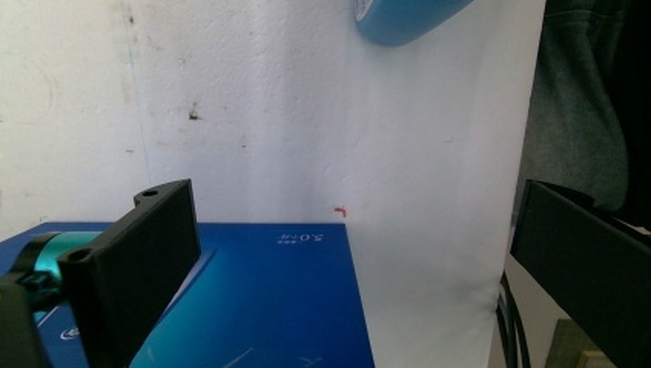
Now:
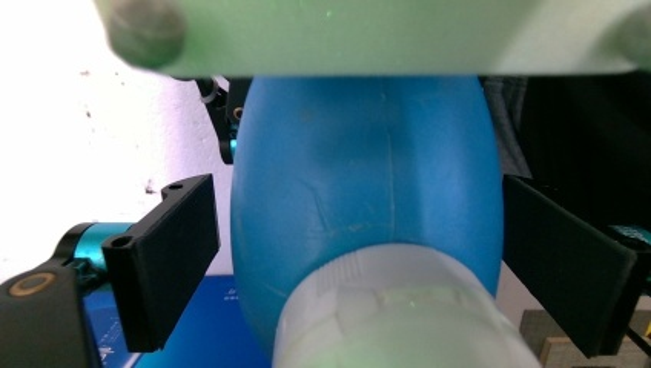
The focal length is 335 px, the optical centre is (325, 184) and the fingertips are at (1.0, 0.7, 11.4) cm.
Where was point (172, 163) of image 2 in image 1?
[222, 83]
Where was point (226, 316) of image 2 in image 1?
[279, 261]
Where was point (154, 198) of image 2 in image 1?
[197, 125]
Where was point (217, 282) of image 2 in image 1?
[266, 229]
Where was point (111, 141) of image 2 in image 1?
[154, 54]
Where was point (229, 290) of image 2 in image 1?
[281, 235]
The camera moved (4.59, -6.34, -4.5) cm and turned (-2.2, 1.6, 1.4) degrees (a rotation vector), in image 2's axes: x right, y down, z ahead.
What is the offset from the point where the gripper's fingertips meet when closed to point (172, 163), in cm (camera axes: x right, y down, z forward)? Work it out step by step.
Same point in image 1: (222, 83)
Lens distortion: small
Corrected for the turn = (222, 83) rotated by (2.2, -1.6, -1.4) degrees = (208, 71)
Shift in y = 71 − 163 = -92 px
Pixels from centre = 71 − 184 = -113 px
Depth = (focal length × move down − pixels from centre × move ahead) / shift = (335 × (-6.34) − (-113) × (-4.5)) / (-92) = (-2123.9 − 508.5) / (-92) = -2632.4 / (-92) = 28.6 cm
Right of the camera = (x − centre x) × depth / focal length = (172 − 325) × 28.6 / 335 = -13.1 cm
Down from the camera = (y − centre y) × depth / focal length = (163 − 184) × 28.6 / 335 = -1.8 cm
Offset = (right, down, depth) − fingertips = (-13.1, -1.8, 28.6) − (1.0, 0.7, 11.4) = (-14.1, -2.5, 17.2) cm
Between the fingers? no
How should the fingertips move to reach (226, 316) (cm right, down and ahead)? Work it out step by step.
Same point in image 1: (279, 261)
Lens distortion: small
Corrected for the turn = (279, 261) rotated by (2.2, -1.6, -1.4) degrees = (272, 249)
Shift in y = 249 − 316 = -67 px
Pixels from centre = 249 − 184 = 65 px
Depth = (focal length × move down − pixels from centre × move ahead) / shift = (335 × (-6.34) − 65 × (-4.5)) / (-67) = (-2123.9 − (-292.5)) / (-67) = -1831.4 / (-67) = 27.3 cm
Right of the camera ≈ -8.2 cm
Down from the camera ≈ 10.9 cm
Offset = (right, down, depth) − fingertips = (-8.2, 10.9, 27.3) − (1.0, 0.7, 11.4) = (-9.2, 10.2, 15.9) cm
Between the fingers? no
